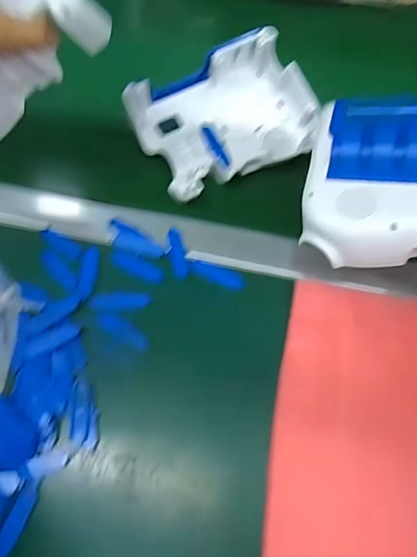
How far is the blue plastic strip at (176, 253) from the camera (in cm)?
42.4
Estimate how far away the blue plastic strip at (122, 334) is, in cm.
39.3
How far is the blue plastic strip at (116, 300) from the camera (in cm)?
40.7
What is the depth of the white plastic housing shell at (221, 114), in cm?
45.6
